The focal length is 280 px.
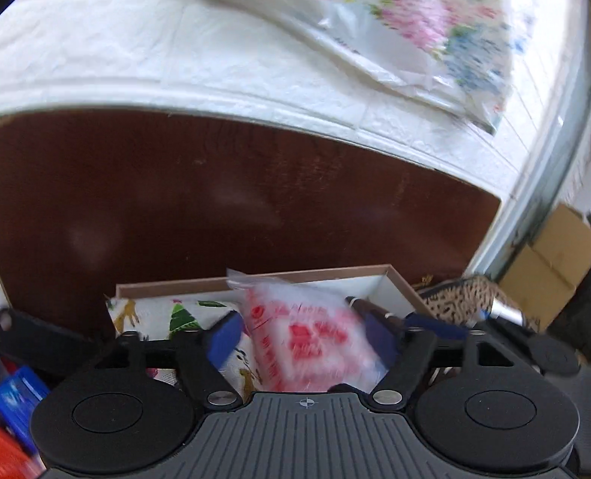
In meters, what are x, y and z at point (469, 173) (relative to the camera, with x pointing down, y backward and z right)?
(-0.133, -0.465, 0.339)

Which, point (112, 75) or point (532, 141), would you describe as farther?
point (532, 141)

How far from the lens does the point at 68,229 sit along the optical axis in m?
0.18

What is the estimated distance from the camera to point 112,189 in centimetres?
18.4

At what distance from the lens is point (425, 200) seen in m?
0.38

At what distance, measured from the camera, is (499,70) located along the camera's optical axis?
23.1 cm

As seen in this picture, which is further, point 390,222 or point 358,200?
point 390,222

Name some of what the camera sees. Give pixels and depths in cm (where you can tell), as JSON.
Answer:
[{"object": "dark brown board", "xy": [237, 205], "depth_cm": 24.9}, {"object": "open box", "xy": [391, 285], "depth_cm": 33.2}, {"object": "printed pouch", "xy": [150, 317], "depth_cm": 15.5}, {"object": "white packet", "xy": [312, 344]}]

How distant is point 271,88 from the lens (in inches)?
8.63

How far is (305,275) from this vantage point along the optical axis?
0.920ft

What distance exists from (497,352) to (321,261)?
10.97 inches

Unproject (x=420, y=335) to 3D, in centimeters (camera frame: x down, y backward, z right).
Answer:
(3.5, -9.1, 4.5)

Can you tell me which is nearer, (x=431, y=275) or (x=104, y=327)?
(x=104, y=327)

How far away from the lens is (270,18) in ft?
0.57

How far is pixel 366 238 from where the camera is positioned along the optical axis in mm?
361

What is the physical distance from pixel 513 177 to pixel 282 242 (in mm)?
744

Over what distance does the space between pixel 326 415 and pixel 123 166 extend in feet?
0.69

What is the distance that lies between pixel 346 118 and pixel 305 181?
3.31 inches
